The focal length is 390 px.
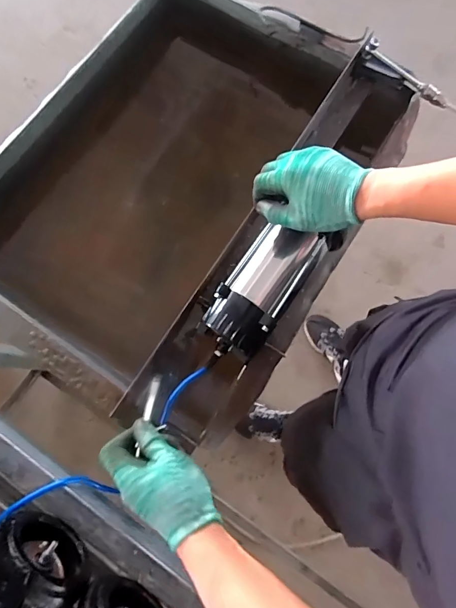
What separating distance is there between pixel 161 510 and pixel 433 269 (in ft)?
4.420

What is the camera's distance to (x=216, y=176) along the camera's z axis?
2.592 feet

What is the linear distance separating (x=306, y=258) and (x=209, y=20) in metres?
0.619

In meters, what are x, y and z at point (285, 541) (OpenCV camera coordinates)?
(0.167, 0.693, 1.268)

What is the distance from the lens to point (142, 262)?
2.810ft

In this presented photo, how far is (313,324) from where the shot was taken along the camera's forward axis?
1354 millimetres

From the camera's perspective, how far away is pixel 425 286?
148.3 centimetres

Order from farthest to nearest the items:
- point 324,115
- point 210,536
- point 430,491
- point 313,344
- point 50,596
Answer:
point 313,344, point 324,115, point 50,596, point 210,536, point 430,491

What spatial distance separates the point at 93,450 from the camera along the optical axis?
4.878 feet

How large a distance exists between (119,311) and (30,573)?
1.579 feet

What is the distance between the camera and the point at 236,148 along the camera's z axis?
29.68 inches

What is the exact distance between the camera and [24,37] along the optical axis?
1.721 m

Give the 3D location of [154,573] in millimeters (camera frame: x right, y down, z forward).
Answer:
(-95, 339, 542)

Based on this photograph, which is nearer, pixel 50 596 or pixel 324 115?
pixel 50 596

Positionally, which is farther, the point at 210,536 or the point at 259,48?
the point at 259,48

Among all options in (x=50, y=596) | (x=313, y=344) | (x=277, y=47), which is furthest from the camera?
(x=313, y=344)

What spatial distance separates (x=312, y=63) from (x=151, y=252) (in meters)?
0.506

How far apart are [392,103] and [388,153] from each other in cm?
19.9

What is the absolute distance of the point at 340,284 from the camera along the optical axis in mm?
1456

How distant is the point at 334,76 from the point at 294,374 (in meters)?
0.912

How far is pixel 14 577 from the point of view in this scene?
440 mm

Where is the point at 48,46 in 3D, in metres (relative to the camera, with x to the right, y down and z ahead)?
(-0.880, -1.265, 1.772)
